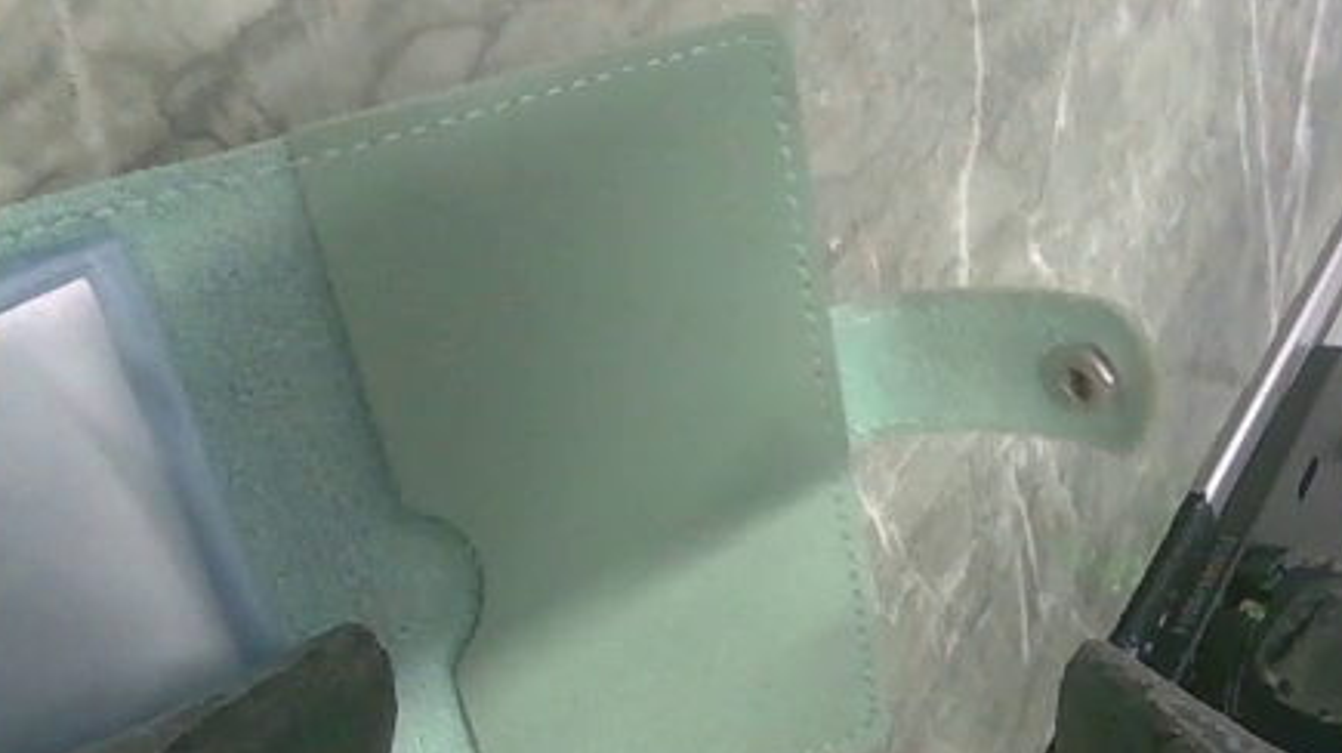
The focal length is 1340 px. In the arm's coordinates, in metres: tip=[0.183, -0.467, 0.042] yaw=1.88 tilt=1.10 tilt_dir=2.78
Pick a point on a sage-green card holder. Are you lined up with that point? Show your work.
Sage-green card holder: pixel (538, 384)
Where the gripper would land if it went straight down: (546, 620)
Error right in the image ≈ -0.004 m
Error up in the image ≈ 0.030 m
Image right, in the arm's axes = (cos(yaw), sin(yaw)) = (cos(1.88), sin(1.88)) = (-0.304, 0.953)
Image up, in the arm's axes = (-sin(yaw), cos(yaw)) = (-0.953, -0.304)
Move = error right × image right + error up × image up = -0.004 × (-0.304, 0.953) + 0.030 × (-0.953, -0.304) = (-0.027, -0.013) m
Target = tip + move = (0.183, -0.467) + (-0.027, -0.013) = (0.156, -0.480) m
Distance to move = √((-0.027)² + (-0.013)²) = 0.030 m
Lined up (within 0.02 m)? 0.030 ≥ 0.02, so no
